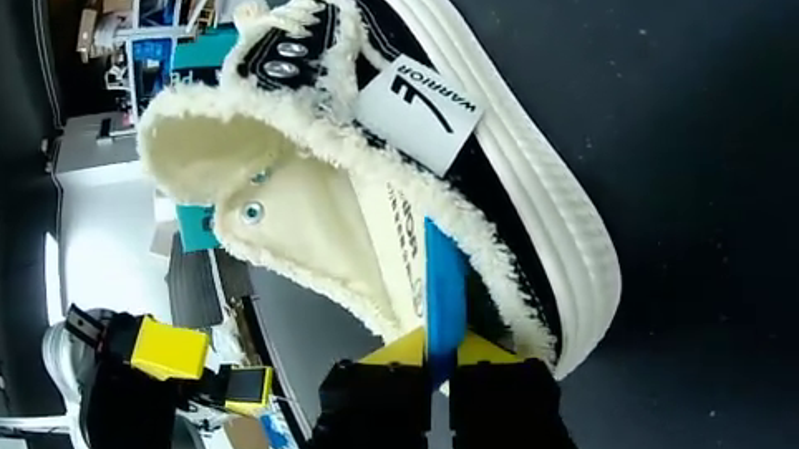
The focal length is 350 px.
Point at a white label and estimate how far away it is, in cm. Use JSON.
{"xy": [408, 106], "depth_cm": 10.1}
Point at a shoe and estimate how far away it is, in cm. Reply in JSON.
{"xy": [317, 201], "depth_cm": 14.3}
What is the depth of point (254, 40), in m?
0.102
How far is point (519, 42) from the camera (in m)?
0.130
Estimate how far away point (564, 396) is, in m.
0.127
